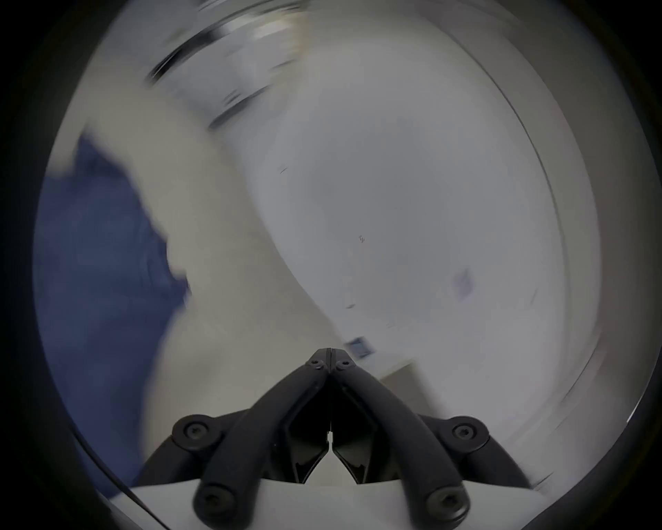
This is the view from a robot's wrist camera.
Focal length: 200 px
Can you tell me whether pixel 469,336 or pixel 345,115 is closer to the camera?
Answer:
pixel 345,115
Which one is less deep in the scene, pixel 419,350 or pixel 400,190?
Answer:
pixel 400,190
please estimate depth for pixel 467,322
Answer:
about 127.0cm
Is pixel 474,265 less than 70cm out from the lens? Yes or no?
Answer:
no
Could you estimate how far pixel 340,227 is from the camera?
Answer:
about 116.2cm
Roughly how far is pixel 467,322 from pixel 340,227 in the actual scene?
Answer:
about 123.3cm
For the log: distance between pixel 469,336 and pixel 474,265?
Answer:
about 59.8cm
